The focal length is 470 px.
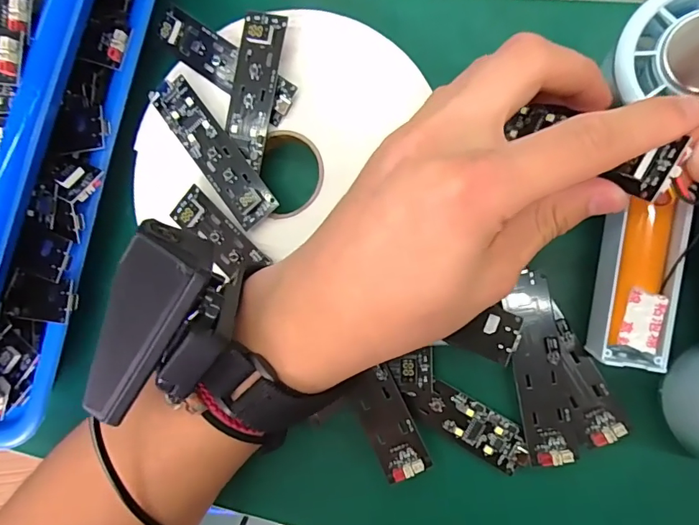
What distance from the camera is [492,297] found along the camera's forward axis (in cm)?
17.0

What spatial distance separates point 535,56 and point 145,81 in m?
0.20

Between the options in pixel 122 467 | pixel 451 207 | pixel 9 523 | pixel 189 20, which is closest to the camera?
pixel 451 207

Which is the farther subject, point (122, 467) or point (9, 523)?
point (9, 523)

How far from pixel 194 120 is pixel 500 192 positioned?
0.18 m

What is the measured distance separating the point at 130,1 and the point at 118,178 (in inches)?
3.87

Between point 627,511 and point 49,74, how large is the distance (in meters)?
0.34

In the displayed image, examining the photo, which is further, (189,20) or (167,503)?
(189,20)

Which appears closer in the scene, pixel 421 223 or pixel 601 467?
pixel 421 223

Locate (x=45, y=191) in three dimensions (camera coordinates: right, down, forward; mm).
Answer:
(-159, -37, 245)

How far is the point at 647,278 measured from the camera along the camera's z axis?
0.669 feet

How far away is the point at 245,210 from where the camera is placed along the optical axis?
24.1cm

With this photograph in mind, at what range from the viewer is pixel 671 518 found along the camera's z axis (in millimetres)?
212

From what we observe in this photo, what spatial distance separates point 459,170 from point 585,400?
14.6 centimetres

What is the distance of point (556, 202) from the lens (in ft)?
0.56

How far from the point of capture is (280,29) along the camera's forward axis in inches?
9.34

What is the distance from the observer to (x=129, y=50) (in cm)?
25.3

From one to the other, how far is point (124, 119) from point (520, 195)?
21.5 centimetres

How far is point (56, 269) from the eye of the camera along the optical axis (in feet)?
0.80

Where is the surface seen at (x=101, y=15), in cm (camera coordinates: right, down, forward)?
(-13.3, -13.2, 25.1)

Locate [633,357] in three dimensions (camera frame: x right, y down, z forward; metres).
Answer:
(0.121, 0.040, 0.199)

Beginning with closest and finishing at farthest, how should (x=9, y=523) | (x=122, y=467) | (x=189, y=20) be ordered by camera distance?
(x=122, y=467)
(x=9, y=523)
(x=189, y=20)

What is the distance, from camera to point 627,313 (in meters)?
0.20
